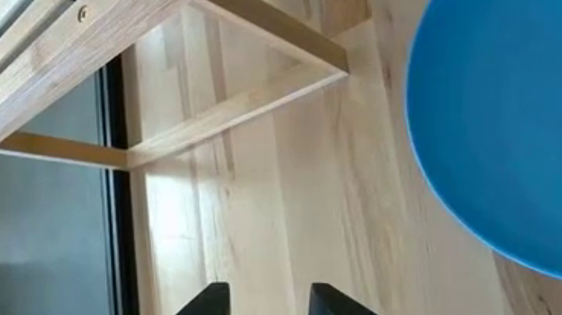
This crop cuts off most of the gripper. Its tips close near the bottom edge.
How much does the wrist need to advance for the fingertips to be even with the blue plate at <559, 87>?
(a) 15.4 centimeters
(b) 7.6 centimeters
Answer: a
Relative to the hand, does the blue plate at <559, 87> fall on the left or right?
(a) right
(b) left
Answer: a
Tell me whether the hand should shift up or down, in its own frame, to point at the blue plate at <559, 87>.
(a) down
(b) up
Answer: b
